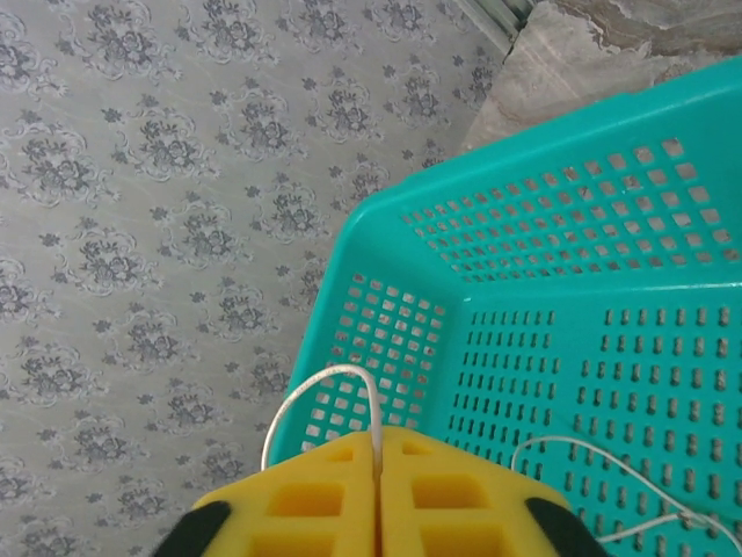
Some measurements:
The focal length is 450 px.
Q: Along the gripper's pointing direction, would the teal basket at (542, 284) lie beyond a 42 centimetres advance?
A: no
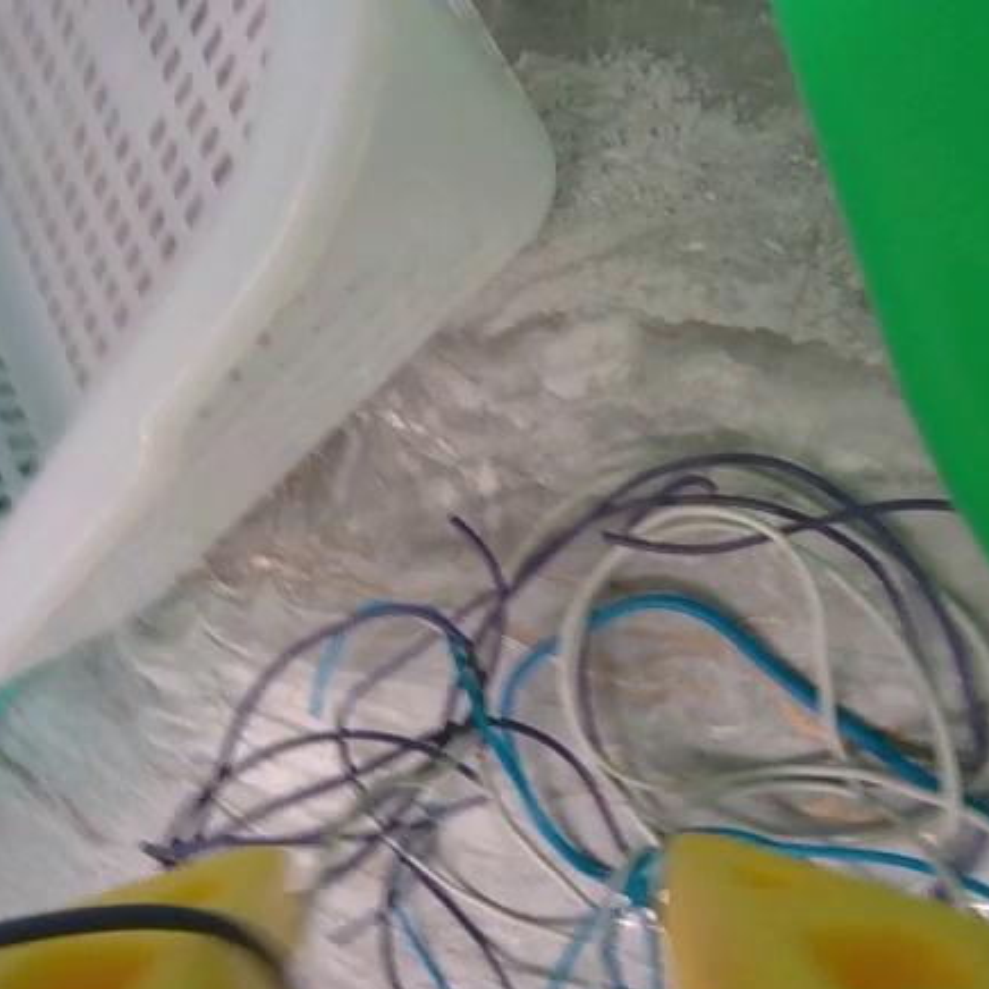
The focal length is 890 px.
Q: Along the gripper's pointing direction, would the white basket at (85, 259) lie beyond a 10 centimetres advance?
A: yes
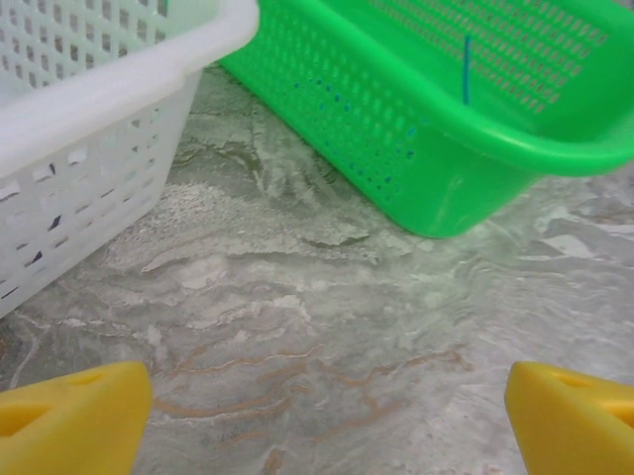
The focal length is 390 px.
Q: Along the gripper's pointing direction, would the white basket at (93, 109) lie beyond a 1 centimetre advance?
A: yes
